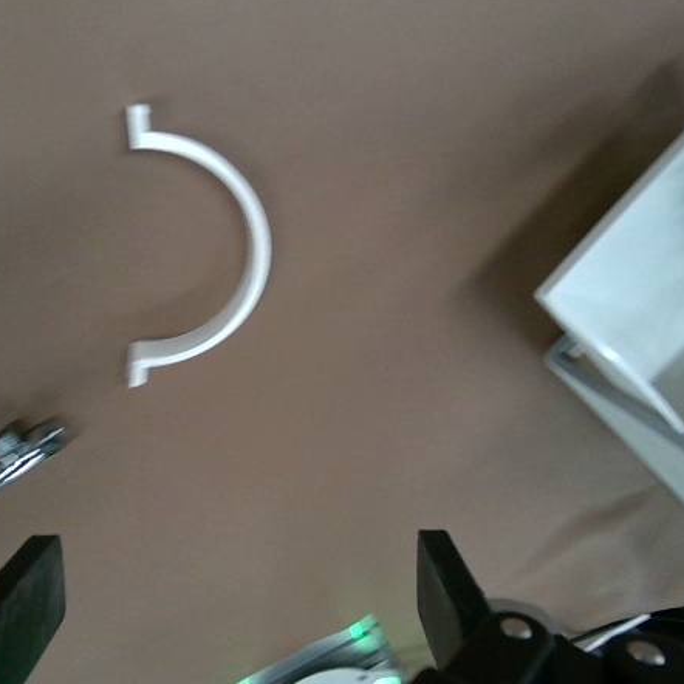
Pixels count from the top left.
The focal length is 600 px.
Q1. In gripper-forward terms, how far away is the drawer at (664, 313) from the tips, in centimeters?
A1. 29.9 cm.

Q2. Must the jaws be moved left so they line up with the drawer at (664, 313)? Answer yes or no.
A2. No

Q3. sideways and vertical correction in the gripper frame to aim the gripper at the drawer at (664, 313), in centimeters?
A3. Right: 30.4 cm and up: 4.1 cm.

